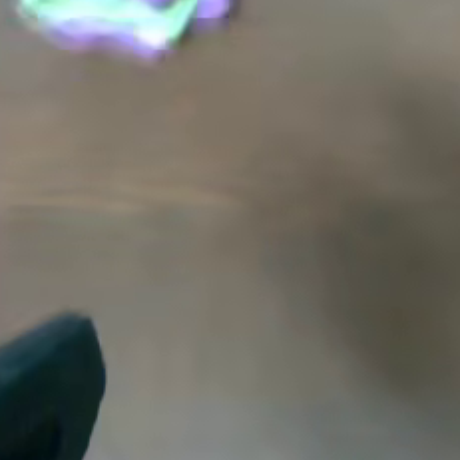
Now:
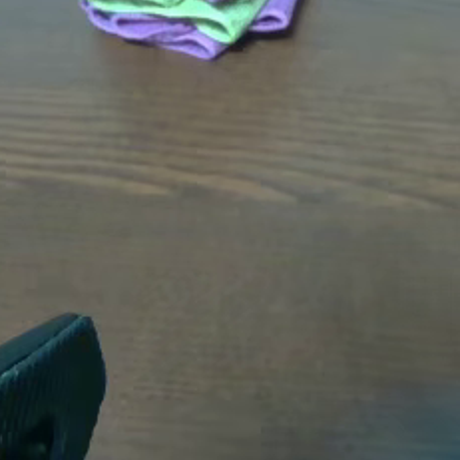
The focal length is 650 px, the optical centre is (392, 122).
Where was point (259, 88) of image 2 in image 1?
[211, 83]
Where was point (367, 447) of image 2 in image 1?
[333, 436]
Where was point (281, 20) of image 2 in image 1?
[223, 4]
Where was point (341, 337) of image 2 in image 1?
[307, 342]
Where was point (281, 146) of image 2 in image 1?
[239, 151]
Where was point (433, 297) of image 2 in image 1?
[380, 297]
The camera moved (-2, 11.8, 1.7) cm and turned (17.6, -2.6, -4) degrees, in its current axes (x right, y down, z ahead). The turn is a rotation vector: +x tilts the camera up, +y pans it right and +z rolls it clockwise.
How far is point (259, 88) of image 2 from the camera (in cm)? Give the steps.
Match in image 1: (211, 83)
Lens distortion: small
Corrected for the turn = (211, 83) rotated by (-17.6, 2.6, 4) degrees = (234, 273)
Disparity in y = 273 - 88 = 185 px
Pixels from centre = 273 - 122 = 151 px
Depth = (focal length * move down - pixels from centre * move ahead) / disparity = (650 * 11.8 - 151 * 1.7) / 185 = (7670 - 256.7) / 185 = 7413.3 / 185 = 40.1 cm
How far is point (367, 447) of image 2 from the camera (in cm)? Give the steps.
Match in image 1: (333, 436)
Lens distortion: small
Corrected for the turn = (333, 436) rotated by (-17.6, 2.6, 4) degrees = (318, 728)
Disparity in y = 728 - 447 = 281 px
Pixels from centre = 728 - 122 = 606 px
Depth = (focal length * move down - pixels from centre * move ahead) / disparity = (650 * 11.8 - 606 * 1.7) / 281 = (7670 - 1030.2) / 281 = 6639.8 / 281 = 23.6 cm
